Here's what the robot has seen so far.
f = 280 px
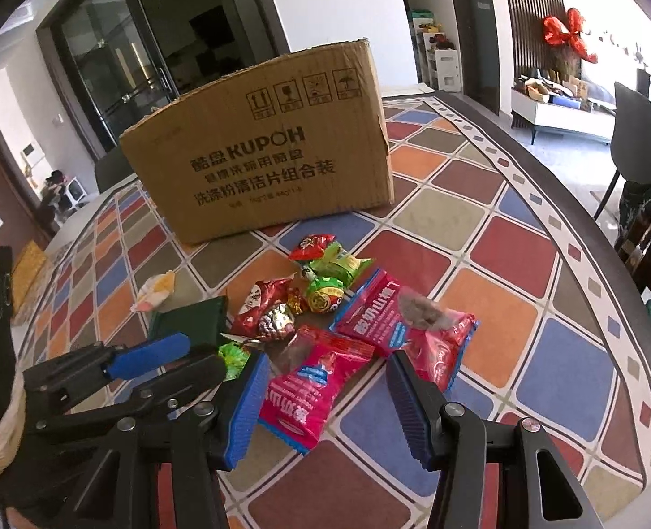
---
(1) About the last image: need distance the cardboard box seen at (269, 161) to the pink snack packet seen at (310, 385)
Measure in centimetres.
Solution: 17.3cm
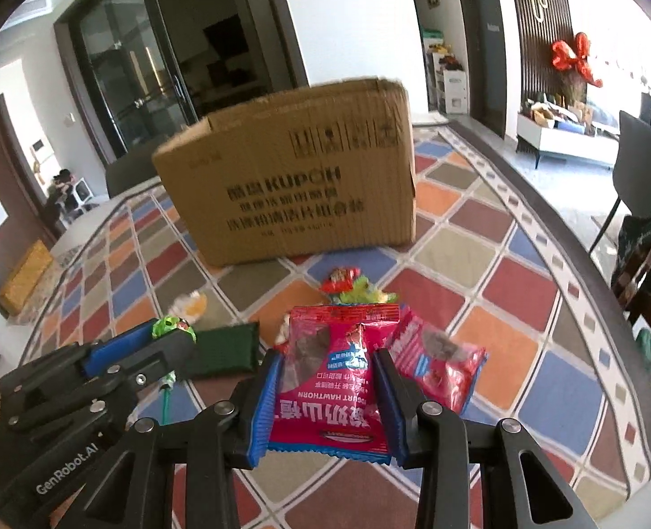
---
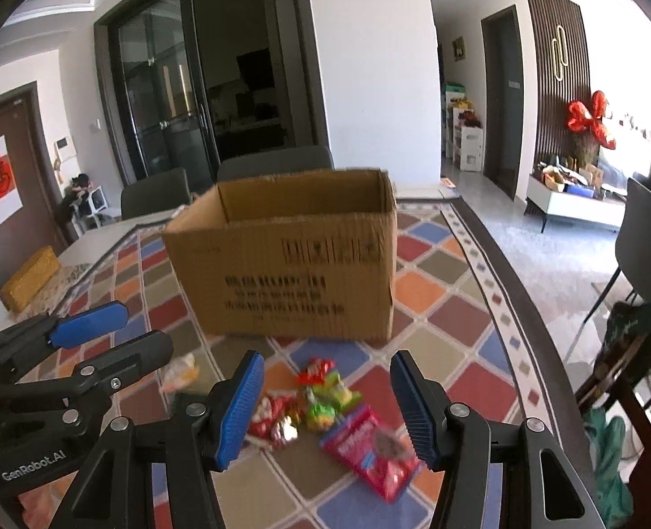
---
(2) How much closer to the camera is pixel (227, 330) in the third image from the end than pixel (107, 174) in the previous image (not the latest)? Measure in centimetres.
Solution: 62.6cm
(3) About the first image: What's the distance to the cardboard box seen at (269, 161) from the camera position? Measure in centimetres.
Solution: 21.4cm
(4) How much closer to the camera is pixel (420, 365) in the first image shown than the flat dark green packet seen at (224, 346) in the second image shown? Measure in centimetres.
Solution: 8.1cm
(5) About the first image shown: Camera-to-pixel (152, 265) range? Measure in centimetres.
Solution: 29.5cm
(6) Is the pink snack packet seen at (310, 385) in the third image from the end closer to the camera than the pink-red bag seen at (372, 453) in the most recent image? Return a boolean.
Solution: true
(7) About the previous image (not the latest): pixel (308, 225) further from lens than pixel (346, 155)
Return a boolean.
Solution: true
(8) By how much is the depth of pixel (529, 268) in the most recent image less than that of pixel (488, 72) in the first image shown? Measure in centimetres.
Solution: 55.4cm
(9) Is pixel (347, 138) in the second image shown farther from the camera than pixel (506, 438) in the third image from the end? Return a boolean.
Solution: true
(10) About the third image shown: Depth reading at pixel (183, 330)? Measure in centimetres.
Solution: 34.4cm
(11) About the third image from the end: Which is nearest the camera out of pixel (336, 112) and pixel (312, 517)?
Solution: pixel (312, 517)
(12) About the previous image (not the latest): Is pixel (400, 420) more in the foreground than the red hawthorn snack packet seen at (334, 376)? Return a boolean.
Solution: true
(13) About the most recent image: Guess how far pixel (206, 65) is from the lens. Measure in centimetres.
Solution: 270.7cm
